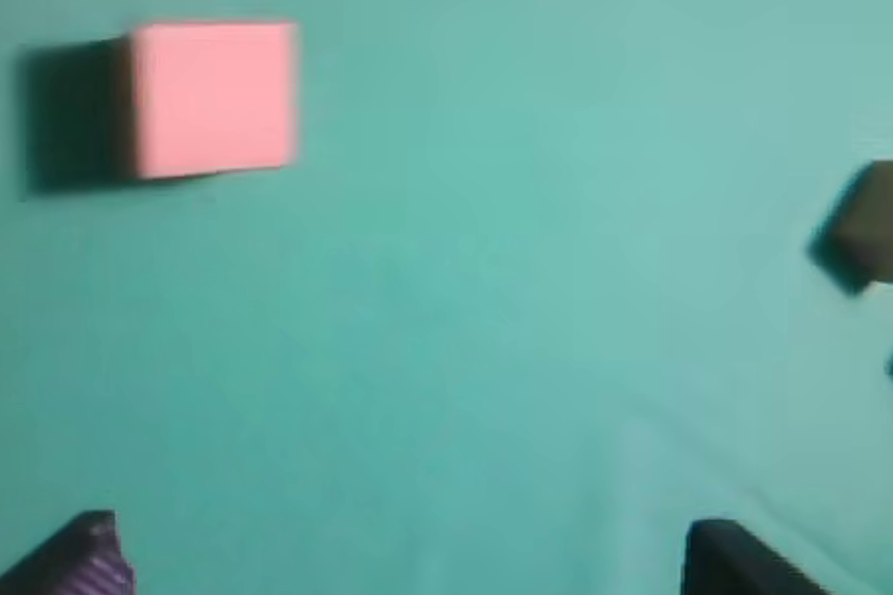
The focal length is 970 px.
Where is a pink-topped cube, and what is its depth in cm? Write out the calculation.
Location: (215, 82)
Edges: (134, 102), (294, 93)
Apparent span = sqrt((294 - 134)**2 + (102 - 93)**2) = 160 px
Real span ~ 3.4 cm
Distance = focal length * real span / apparent span = 970 * 3.4 / 160 = 20.6 cm
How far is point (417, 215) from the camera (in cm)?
26.2
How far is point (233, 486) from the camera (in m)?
0.248
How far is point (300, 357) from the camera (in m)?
0.251
